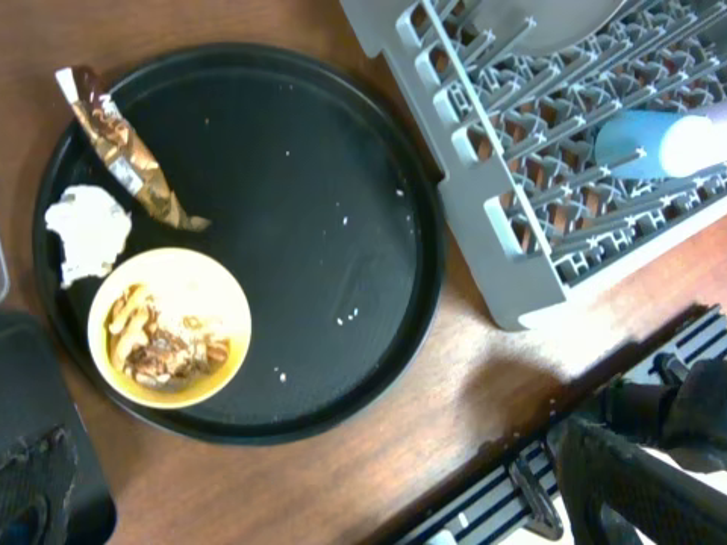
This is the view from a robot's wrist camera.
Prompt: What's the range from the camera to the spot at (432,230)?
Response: 50.0 cm

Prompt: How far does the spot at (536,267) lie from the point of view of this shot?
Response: 44.2 cm

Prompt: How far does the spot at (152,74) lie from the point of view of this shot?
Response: 42.3 cm

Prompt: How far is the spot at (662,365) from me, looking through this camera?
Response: 55.3 cm

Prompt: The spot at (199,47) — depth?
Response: 43.6 cm

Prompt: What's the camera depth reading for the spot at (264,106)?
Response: 46.8 cm

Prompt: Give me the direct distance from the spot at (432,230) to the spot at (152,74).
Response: 30.0 cm

